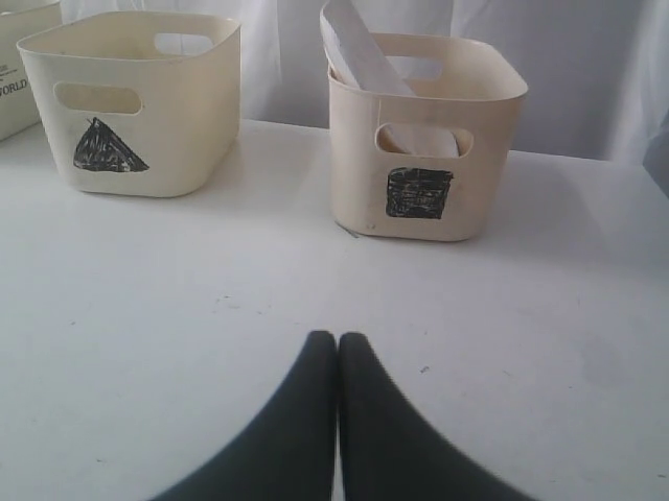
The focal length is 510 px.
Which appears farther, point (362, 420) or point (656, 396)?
point (656, 396)

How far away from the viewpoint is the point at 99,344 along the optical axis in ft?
1.125

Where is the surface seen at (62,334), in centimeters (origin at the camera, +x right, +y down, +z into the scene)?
(-18.5, 7.3, 35.6)

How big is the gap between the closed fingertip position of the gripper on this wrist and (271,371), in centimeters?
22.9

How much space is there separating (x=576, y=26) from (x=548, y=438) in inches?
21.22

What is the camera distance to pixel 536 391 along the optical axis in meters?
0.336

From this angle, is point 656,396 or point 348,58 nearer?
point 656,396

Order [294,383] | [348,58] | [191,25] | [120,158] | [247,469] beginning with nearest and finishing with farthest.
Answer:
[247,469] → [294,383] → [348,58] → [120,158] → [191,25]

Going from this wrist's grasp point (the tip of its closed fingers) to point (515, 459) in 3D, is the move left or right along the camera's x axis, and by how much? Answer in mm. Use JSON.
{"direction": "right", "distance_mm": 103}

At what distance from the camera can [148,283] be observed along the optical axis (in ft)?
1.342

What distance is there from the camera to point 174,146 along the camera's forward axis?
51.2cm

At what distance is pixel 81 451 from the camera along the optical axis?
0.922 feet

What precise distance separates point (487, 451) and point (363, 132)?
0.232 meters

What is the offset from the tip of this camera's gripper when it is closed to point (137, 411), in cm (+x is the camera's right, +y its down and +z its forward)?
(-11.4, 7.6, 18.5)

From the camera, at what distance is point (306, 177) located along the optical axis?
59.5cm

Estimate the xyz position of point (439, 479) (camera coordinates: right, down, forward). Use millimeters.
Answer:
(13, 31, 63)

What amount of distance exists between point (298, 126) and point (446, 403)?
1.653ft

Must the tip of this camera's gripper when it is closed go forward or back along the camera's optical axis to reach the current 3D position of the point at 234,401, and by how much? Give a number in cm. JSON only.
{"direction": "forward", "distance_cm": 19.4}

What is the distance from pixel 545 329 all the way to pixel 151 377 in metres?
0.282

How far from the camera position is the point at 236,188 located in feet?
1.845

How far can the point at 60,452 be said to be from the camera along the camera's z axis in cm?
28.0

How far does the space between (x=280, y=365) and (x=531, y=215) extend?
33.6 cm

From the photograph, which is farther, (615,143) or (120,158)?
(615,143)

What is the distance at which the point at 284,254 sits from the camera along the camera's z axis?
1.492 ft

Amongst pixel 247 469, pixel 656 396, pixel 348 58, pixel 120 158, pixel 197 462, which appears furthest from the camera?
pixel 120 158

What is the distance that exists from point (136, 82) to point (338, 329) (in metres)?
0.282

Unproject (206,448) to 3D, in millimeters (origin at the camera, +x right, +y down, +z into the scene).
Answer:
(-70, 122, 286)
